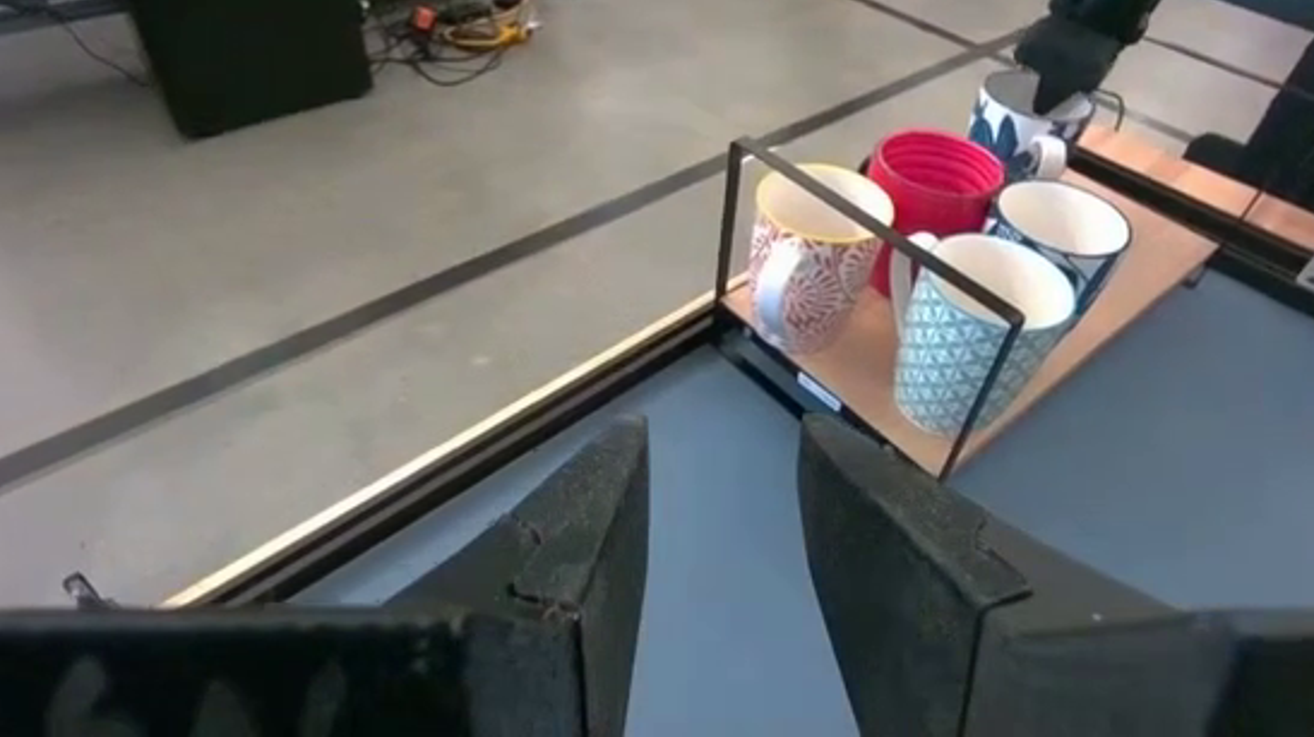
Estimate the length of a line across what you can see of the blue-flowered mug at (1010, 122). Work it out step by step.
Actual span ≈ 6.9 cm
Opposite edges: (977, 108), (1067, 148)
Span in pixels = √((1067 − 977)² + (148 − 108)²) = 98 px
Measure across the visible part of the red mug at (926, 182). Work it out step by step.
Actual span ≈ 9.0 cm
Opposite edges: (870, 179), (997, 187)
Span in pixels = √((997 − 870)² + (187 − 179)²) = 127 px
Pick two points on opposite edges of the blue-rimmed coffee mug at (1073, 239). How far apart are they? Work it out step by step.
Actual span ≈ 8.1 cm
Opposite edges: (1016, 186), (1111, 275)
Span in pixels = √((1111 − 1016)² + (275 − 186)²) = 130 px
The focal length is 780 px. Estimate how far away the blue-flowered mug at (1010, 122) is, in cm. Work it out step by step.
Depth = focal length × actual span ÷ span in pixels = 780 × 6.9 ÷ 98 = 54.9 cm
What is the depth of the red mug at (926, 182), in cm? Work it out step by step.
Depth = focal length × actual span ÷ span in pixels = 780 × 9.0 ÷ 127 = 55.3 cm
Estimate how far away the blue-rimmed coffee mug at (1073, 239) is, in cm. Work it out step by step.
Depth = focal length × actual span ÷ span in pixels = 780 × 8.1 ÷ 130 = 48.6 cm
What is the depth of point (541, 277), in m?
1.992
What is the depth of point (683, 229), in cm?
218.9
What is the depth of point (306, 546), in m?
0.449
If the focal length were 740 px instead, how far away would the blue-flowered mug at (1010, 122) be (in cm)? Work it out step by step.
Depth = focal length × actual span ÷ span in pixels = 740 × 6.9 ÷ 98 = 52.1 cm
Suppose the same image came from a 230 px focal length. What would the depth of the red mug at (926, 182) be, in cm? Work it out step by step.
Depth = focal length × actual span ÷ span in pixels = 230 × 9.0 ÷ 127 = 16.3 cm
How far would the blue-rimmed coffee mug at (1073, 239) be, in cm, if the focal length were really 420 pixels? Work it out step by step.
Depth = focal length × actual span ÷ span in pixels = 420 × 8.1 ÷ 130 = 26.2 cm
